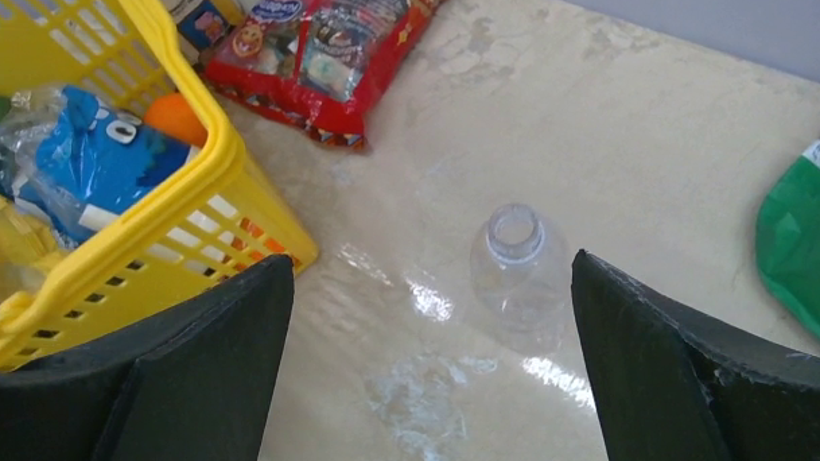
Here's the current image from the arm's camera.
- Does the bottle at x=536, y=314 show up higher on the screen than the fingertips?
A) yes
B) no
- B)
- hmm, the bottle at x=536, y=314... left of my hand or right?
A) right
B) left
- A)
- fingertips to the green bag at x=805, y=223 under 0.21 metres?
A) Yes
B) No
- B)
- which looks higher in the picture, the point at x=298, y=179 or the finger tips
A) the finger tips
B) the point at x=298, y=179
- B)
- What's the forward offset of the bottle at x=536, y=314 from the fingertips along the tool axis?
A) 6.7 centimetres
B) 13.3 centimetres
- B)
